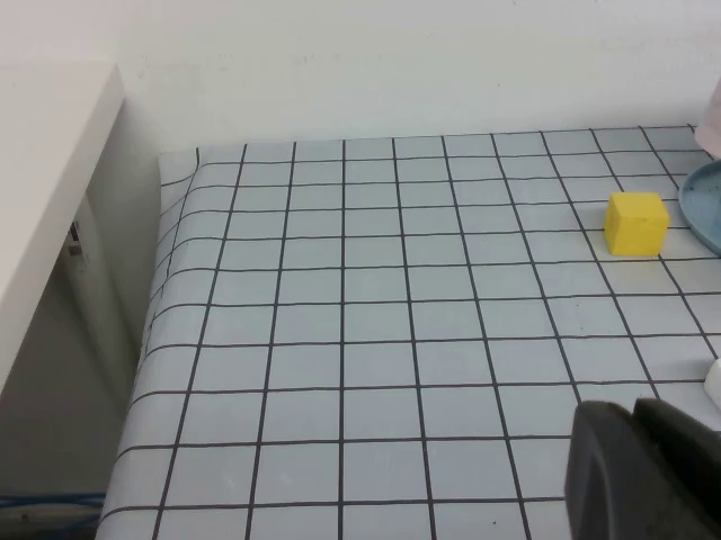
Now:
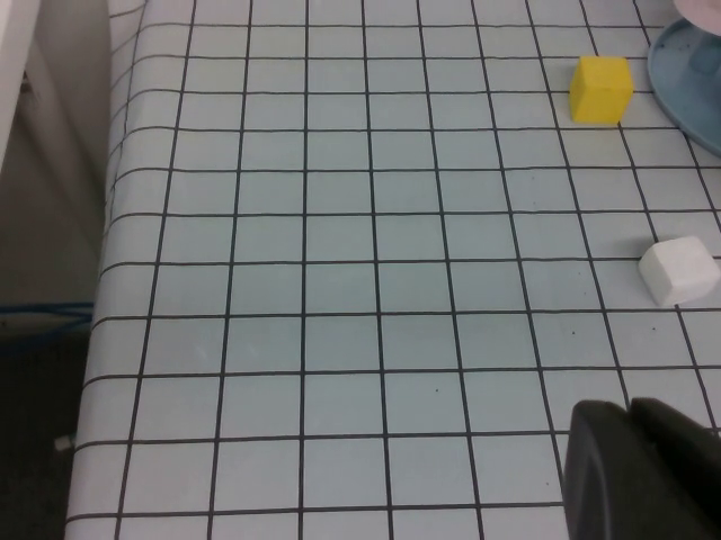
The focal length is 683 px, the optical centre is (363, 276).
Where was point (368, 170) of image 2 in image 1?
[407, 301]
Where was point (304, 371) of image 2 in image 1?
[342, 502]
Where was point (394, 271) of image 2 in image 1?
[439, 396]
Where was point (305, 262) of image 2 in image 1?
[343, 388]
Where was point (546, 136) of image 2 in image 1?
[587, 268]
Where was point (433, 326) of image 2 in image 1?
[485, 452]
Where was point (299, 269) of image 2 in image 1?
[336, 395]
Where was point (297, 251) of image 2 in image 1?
[335, 377]
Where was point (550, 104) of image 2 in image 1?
[586, 240]
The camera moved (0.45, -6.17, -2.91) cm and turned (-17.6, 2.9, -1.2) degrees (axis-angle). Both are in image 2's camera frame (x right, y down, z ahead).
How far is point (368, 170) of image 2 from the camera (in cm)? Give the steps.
Match in image 1: (407, 301)
Lens distortion: small
Corrected for the turn = (407, 301) rotated by (17.6, -2.9, 1.2) degrees = (375, 87)
Shift in y = 87 − 170 = -83 px
Pixels from centre = 87 − 276 = -189 px
Depth = (focal length × move down − pixels from centre × move ahead) / shift = (683 × (-6.17) − (-189) × (-2.91)) / (-83) = (-4214.11 − 549.99) / (-83) = -4764.1 / (-83) = 57.4 cm
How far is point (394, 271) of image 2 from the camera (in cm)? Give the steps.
Match in image 1: (439, 396)
Lens distortion: small
Corrected for the turn = (439, 396) rotated by (17.6, -2.9, 1.2) degrees = (403, 186)
Shift in y = 186 − 271 = -85 px
Pixels from centre = 186 − 276 = -90 px
Depth = (focal length × move down − pixels from centre × move ahead) / shift = (683 × (-6.17) − (-90) × (-2.91)) / (-85) = (-4214.11 − 261.9) / (-85) = -4476.01 / (-85) = 52.7 cm
